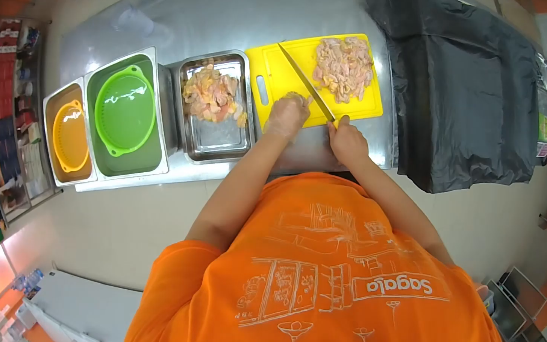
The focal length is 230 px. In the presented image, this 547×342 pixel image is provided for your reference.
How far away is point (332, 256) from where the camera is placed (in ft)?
0.829

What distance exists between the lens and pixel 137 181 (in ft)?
2.193

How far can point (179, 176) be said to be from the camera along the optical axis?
2.238ft

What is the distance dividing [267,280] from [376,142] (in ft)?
1.829

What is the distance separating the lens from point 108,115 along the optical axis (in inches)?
20.58

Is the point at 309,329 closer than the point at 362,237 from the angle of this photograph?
Yes

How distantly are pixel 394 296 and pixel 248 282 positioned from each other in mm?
148

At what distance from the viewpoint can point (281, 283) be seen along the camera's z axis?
20.6 centimetres

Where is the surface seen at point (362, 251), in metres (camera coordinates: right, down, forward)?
(0.108, 0.096, 0.252)

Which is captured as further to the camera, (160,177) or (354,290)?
(160,177)

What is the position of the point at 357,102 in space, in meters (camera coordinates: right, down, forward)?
(0.229, -0.190, 0.588)

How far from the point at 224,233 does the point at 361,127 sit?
18.45 inches

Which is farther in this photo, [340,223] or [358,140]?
[358,140]

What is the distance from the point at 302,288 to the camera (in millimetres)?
202

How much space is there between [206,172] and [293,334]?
1.895 ft

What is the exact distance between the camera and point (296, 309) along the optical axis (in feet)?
0.600

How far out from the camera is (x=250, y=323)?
6.75 inches

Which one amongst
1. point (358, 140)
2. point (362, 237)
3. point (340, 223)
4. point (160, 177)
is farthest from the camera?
point (160, 177)

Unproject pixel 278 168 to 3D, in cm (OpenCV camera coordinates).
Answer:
(1.3, -0.6, 65.0)

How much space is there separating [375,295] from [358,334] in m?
0.047

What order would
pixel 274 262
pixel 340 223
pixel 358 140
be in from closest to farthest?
pixel 274 262 < pixel 340 223 < pixel 358 140

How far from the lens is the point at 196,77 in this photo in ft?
1.887

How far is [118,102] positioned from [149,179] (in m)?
0.278
